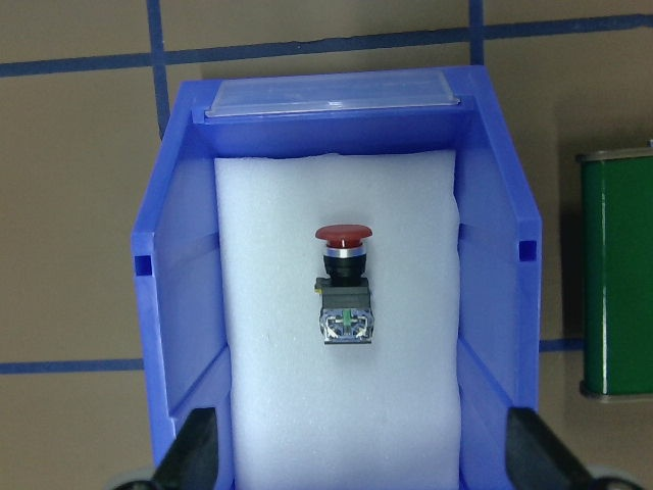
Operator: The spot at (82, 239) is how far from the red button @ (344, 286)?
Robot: 21.7 centimetres
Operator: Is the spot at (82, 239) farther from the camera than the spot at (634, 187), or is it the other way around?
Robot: The spot at (82, 239)
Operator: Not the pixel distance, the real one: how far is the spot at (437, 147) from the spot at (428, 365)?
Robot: 15.7 centimetres
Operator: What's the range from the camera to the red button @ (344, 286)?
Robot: 31.5 centimetres
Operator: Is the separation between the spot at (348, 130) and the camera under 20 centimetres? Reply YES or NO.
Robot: NO
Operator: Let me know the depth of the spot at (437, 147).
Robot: 32.6 centimetres
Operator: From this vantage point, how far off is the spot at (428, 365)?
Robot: 34.6 centimetres
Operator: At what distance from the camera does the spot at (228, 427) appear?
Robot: 35.1 centimetres
